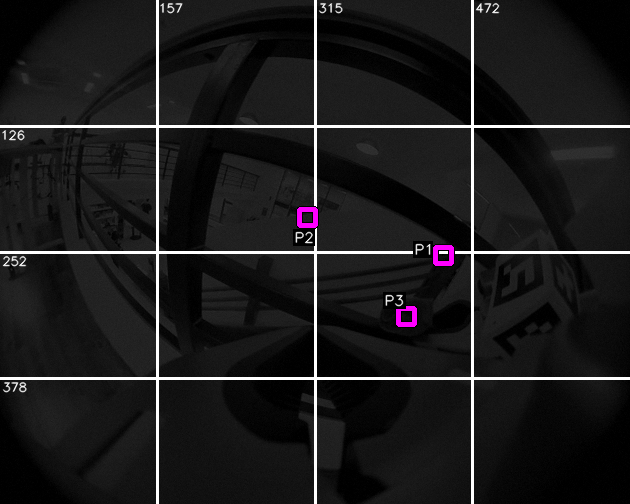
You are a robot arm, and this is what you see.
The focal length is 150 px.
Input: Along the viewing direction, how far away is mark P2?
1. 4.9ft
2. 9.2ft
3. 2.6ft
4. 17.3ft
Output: 1
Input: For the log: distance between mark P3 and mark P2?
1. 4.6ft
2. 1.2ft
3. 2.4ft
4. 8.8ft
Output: 1
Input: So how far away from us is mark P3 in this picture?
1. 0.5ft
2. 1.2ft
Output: 1
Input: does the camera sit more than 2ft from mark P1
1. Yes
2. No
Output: 1
